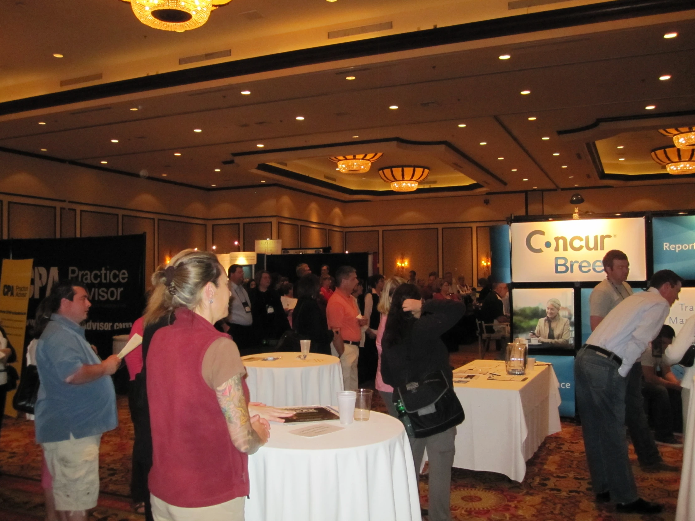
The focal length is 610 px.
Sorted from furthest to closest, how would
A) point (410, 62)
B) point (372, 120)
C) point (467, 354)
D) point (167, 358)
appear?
point (467, 354)
point (372, 120)
point (410, 62)
point (167, 358)

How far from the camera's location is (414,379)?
305 cm

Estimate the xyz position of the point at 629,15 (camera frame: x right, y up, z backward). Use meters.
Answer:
(2.72, 2.37, -5.84)

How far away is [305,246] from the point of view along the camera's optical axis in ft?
56.2

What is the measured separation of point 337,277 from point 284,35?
3399mm

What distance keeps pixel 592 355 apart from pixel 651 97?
6.27 meters

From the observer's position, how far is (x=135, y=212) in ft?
46.2

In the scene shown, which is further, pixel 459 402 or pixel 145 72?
pixel 145 72

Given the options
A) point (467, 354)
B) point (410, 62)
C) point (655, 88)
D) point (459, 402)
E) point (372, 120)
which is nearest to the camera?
point (459, 402)

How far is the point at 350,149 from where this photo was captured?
457 inches

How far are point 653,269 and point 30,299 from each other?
6133 mm

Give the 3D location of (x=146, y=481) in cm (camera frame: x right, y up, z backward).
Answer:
(-90, -100, -272)

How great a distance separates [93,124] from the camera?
9.50 m

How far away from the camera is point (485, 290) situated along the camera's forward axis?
12383mm

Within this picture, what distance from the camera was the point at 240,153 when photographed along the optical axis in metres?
12.3

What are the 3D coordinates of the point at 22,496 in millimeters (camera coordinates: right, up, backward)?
(-2241, -1625, -4168)

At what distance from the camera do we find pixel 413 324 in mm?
3051

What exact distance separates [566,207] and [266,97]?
11701 mm

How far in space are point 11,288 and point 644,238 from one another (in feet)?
20.8

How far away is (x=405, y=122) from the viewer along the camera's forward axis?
32.3 ft

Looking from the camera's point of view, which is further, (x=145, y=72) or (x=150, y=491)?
(x=145, y=72)

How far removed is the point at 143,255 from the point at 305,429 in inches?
121

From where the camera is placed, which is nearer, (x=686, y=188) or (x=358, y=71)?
(x=358, y=71)
